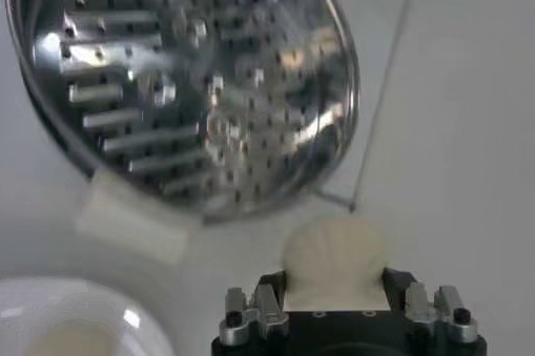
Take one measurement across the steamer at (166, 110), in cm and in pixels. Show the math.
True size ≈ 28.8 cm
Edges: (37, 110), (357, 110)
Size in pixels = 357 - 37 = 320 px
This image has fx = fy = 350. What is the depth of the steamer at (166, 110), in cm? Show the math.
Distance = focal length × true size / size in pixels = 350 × 28.8 / 320 = 31.5 cm
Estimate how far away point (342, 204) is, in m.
0.62
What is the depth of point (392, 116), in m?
0.67
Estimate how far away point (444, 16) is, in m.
0.67
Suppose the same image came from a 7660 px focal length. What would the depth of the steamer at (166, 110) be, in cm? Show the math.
Distance = focal length × true size / size in pixels = 7660 × 28.8 / 320 = 689.4 cm
